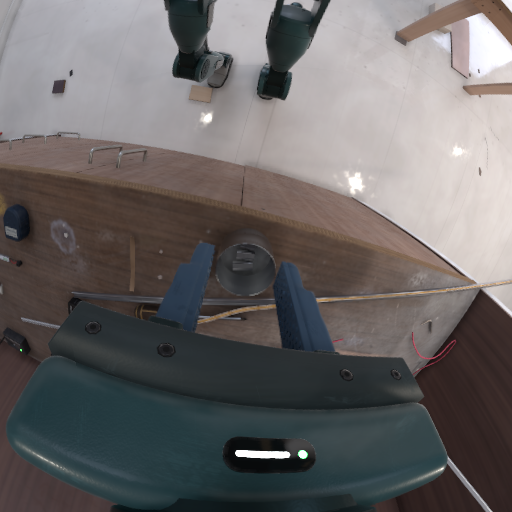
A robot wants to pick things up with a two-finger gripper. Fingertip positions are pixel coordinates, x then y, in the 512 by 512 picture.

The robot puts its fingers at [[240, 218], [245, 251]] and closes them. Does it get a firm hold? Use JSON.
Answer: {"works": true}

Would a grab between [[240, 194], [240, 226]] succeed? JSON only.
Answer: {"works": false, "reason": "misses"}

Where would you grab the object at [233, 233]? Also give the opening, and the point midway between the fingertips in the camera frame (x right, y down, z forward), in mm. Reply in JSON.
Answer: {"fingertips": [[215, 239], [277, 241]], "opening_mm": 84, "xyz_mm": [-13, -21, 332]}

